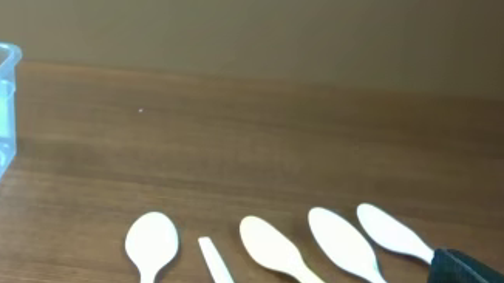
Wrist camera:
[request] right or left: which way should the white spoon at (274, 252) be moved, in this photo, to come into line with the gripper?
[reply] left
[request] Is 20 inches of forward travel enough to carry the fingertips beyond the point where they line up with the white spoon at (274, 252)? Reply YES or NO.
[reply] YES
